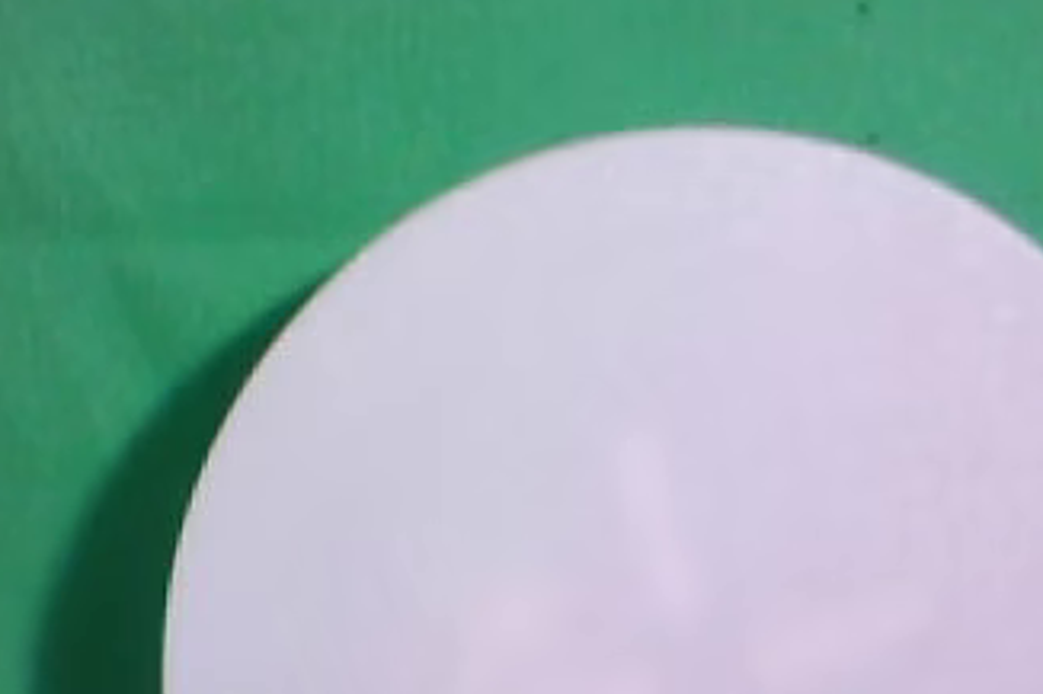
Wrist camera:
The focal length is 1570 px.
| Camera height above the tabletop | 0.185 m |
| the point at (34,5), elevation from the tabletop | 0.000 m |
